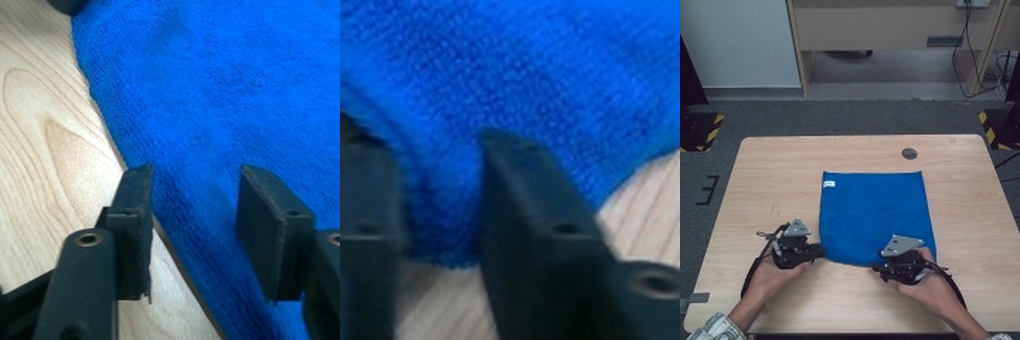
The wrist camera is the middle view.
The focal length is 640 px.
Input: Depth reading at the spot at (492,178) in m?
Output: 0.092 m
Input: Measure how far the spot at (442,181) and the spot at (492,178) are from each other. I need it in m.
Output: 0.009 m
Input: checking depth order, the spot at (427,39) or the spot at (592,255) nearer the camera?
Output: the spot at (592,255)
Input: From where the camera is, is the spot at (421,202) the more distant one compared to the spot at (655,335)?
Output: yes
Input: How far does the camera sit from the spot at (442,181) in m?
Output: 0.097 m
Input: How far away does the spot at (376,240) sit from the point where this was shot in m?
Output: 0.073 m
